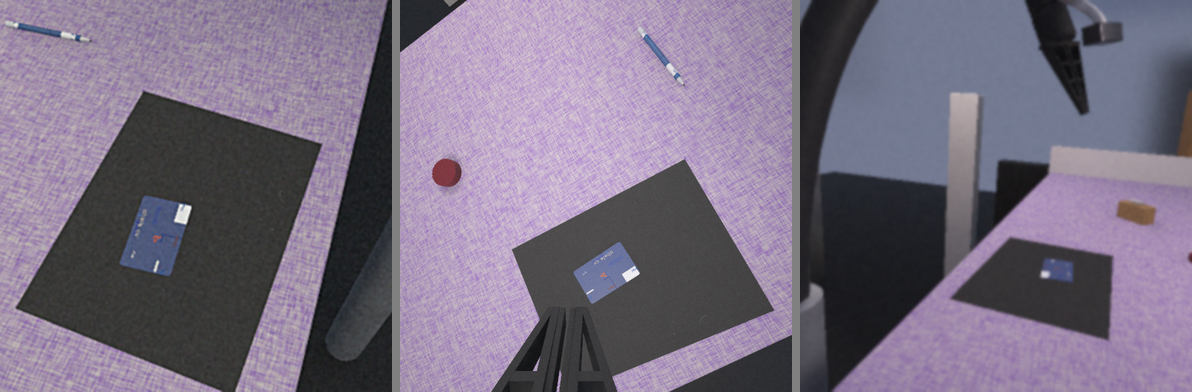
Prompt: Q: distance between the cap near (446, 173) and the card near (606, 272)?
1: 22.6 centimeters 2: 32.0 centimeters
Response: 2

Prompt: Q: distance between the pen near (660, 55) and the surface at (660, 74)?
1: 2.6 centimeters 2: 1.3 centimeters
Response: 1

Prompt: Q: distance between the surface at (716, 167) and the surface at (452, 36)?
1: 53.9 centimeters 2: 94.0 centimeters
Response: 1

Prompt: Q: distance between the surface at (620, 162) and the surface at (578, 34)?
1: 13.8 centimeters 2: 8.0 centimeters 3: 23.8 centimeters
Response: 3

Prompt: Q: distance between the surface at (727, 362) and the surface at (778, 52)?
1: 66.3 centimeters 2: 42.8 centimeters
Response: 2

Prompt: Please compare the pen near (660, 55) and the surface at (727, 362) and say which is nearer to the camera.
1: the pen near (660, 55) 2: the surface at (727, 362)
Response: 2

